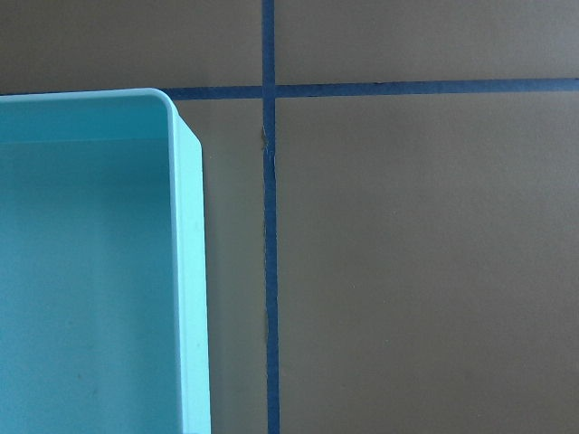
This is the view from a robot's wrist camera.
Pixel 193,257 or pixel 334,162, which one's closer?
Answer: pixel 193,257
is pixel 293,299 further away than 0.8 metres from cam
Yes or no?
Answer: no
At what distance from the camera does pixel 483,272 appear?
Answer: approx. 0.342 metres
ok so pixel 365,367 and pixel 118,122, which one is further away from the camera in this shot
Answer: pixel 365,367
